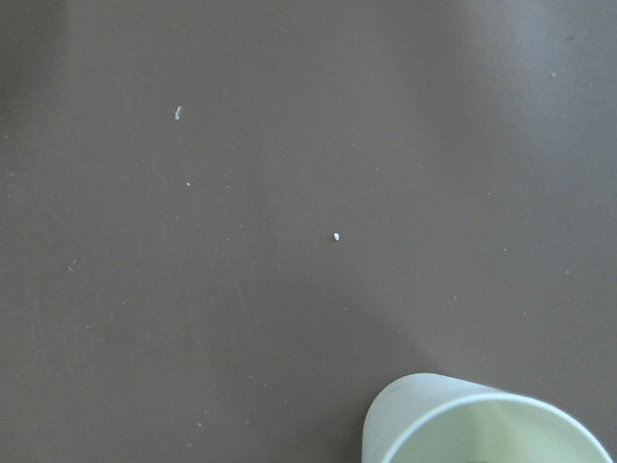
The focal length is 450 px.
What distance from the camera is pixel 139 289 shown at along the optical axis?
0.215 meters

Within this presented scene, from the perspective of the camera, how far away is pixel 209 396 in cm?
21.0

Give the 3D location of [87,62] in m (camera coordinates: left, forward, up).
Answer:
(0.113, 0.228, 0.088)

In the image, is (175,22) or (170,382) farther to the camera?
(175,22)

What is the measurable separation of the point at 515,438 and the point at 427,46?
18.6 centimetres

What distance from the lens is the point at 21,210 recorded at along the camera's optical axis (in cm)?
21.9

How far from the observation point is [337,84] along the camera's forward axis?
22.8cm

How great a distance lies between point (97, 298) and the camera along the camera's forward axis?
0.704 feet

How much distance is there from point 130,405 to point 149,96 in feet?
0.493

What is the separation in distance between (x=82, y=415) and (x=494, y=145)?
23.7 centimetres

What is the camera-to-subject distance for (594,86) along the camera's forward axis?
229mm

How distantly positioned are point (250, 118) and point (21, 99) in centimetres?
11.6

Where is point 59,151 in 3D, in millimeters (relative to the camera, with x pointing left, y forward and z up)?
(124, 223, 41)

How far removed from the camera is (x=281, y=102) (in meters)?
0.226

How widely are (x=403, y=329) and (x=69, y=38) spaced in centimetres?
22.3

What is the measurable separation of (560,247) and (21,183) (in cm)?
26.7

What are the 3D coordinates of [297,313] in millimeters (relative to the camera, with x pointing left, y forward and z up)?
(6, 215, -38)

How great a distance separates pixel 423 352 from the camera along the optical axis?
21.3 cm

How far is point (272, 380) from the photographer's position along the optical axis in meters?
0.211
